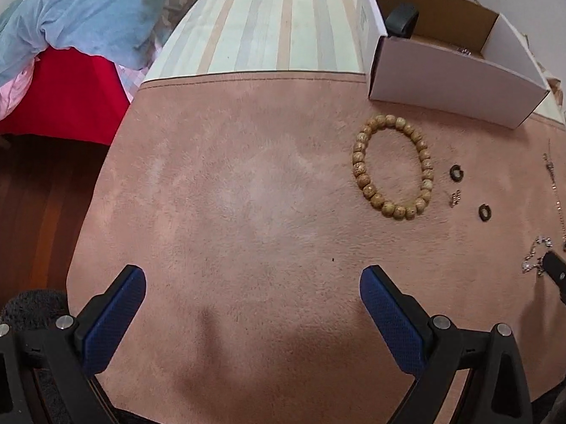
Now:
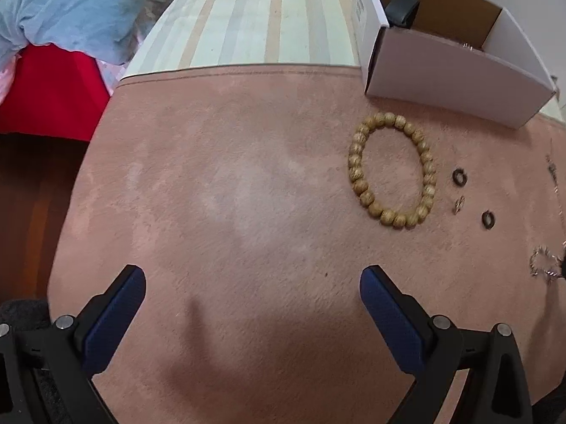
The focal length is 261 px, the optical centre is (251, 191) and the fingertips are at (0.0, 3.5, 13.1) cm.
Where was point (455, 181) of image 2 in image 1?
[452, 177]
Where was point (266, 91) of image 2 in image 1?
[277, 96]
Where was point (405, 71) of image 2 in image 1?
[403, 76]
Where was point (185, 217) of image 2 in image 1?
[204, 208]
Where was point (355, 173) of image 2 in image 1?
[359, 168]
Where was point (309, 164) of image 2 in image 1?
[317, 161]
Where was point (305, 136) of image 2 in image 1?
[313, 136]
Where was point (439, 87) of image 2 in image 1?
[436, 90]
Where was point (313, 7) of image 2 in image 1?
[321, 17]
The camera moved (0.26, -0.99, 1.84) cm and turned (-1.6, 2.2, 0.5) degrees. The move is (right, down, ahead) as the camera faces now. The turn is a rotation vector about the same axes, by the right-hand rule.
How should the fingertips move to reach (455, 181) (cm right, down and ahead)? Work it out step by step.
Match in image 1: (452, 177)
Lens distortion: large, but it has little effect on this depth
With the camera's turn undone = (452, 177) rotated by (1.6, -2.2, -0.5) degrees = (437, 169)
Parallax in x = 437 − 455 = -18 px
Pixels from centre = 437 − 251 = 186 px
Depth = (focal length × move right − pixels from centre × move ahead) ÷ parallax = (261 × 0.26 − 186 × 1.84) ÷ (-18) = (67.86 − 342.24) ÷ (-18) = -274.38 ÷ (-18) = 15.2 cm
Right of the camera ≈ 15.3 cm
Down from the camera ≈ -0.7 cm
From the fingertips = (right, down, depth) − fingertips = (15.3, -0.7, 15.2) − (0.0, 3.5, 13.1) = (15.3, -4.2, 2.1) cm
Would closing now pinch that exact spot? no
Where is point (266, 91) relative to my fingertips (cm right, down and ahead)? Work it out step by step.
Match in image 1: (277, 96)
Lens distortion: small
With the camera's turn undone = (277, 96) rotated by (1.6, -2.2, -0.5) degrees = (266, 88)
Parallax in y = 88 − 91 = -3 px, too small to triangulate
Depth ≈ 19.6 cm
Right of the camera ≈ 1.2 cm
Down from the camera ≈ -7.9 cm
From the fingertips = (right, down, depth) − fingertips = (1.2, -7.9, 19.6) − (0.0, 3.5, 13.1) = (1.2, -11.4, 6.5) cm
Would closing now pinch that exact spot? no
